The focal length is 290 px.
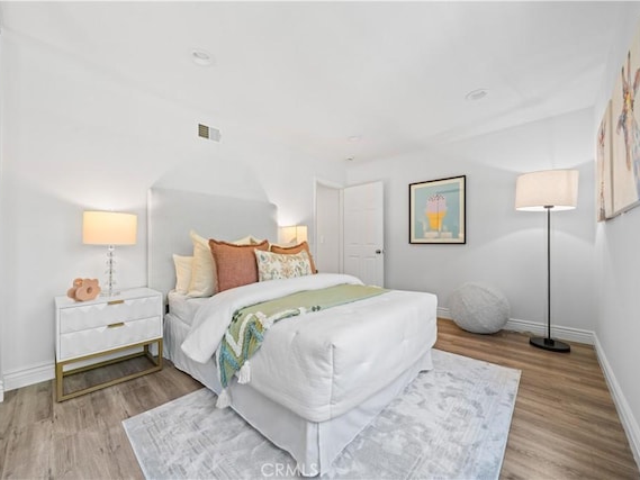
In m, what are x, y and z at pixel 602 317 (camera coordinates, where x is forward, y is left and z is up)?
(2.58, -2.42, -0.67)

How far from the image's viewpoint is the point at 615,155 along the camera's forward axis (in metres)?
1.84

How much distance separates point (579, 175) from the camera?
313cm

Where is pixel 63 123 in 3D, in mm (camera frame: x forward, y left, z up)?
(2165, 2003, 911)

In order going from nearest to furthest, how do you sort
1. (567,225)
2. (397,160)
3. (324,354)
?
(324,354)
(567,225)
(397,160)

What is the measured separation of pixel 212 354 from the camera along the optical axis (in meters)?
1.79

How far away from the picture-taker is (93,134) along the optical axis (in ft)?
7.56

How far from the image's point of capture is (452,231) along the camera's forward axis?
13.0 ft

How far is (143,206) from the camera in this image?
2.60 metres

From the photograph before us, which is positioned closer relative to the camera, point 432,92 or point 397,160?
point 432,92

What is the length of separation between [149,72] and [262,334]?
7.58 ft

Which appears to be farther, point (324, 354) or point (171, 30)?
point (171, 30)

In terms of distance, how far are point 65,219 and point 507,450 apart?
3251mm

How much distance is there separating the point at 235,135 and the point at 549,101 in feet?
10.8

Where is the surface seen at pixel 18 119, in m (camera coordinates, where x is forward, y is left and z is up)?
(1.97, 2.15, 0.86)

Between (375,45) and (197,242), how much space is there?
2156 millimetres

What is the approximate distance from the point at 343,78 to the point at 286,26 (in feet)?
2.34

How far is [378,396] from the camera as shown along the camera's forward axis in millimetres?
1680

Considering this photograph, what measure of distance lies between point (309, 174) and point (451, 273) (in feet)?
8.09

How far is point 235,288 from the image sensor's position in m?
2.19

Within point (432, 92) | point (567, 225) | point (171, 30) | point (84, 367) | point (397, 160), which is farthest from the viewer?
point (397, 160)

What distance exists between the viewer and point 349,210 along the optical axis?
5.03 meters

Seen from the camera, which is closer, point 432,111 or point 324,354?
point 324,354
